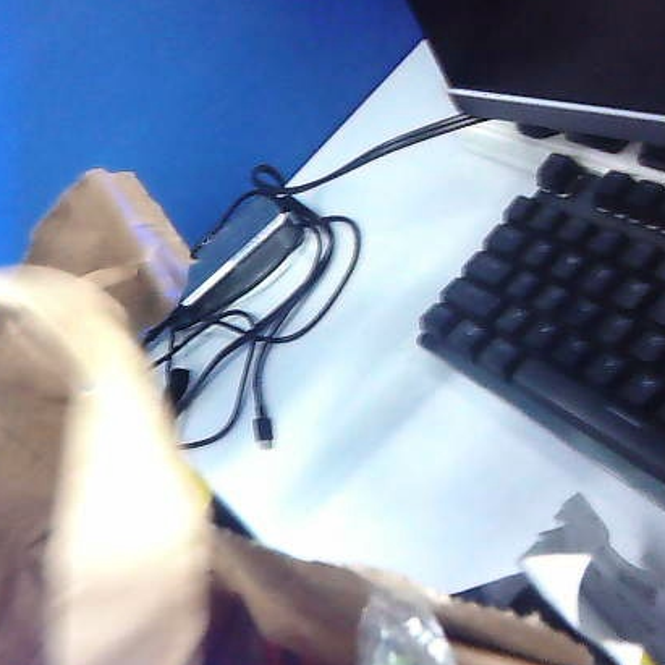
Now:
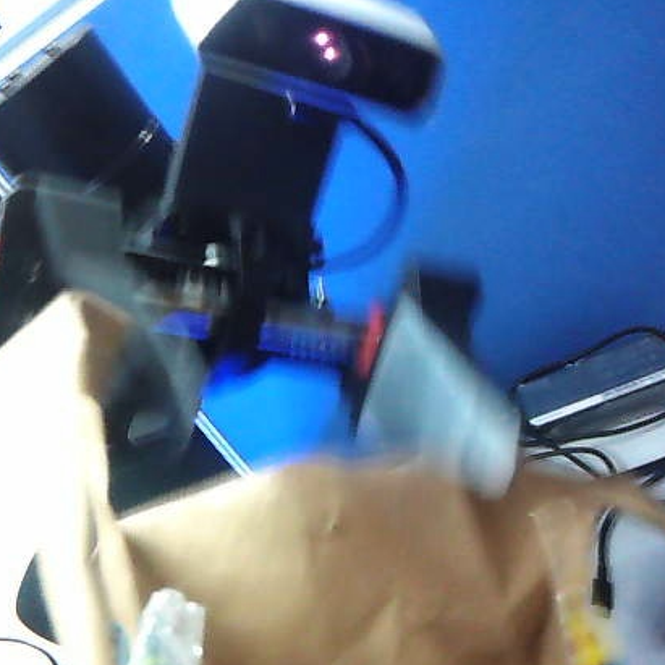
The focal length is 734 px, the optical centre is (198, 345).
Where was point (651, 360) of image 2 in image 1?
[262, 216]
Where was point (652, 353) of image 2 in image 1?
[262, 210]
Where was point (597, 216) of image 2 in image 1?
[177, 96]
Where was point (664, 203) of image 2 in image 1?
[230, 72]
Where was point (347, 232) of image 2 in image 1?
out of view
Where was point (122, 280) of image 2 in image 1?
out of view
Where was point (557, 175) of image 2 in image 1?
[124, 64]
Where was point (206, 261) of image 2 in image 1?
out of view
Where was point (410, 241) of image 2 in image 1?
[10, 160]
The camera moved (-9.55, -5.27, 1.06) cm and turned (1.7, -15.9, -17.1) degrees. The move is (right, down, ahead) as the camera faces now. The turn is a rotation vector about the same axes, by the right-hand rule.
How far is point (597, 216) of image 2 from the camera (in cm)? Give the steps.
Match in image 1: (177, 96)
Lens distortion: small
With the camera's turn undone = (177, 96) rotated by (-1.7, 15.9, 17.1) degrees = (456, 145)
Disparity in x = 456 − 597 = -141 px
Pixels from centre = 456 − 198 = 258 px
Depth = (focal length × move right − pixels from centre × move ahead) / disparity = (734 × (-9.55) − 258 × 1.06) / (-141) = (-7009.7 − 273.48) / (-141) = -7283.18 / (-141) = 51.7 cm
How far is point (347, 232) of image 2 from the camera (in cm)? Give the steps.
Match in image 1: out of view, so can't triangulate
Estimated depth ≈ 51.7 cm
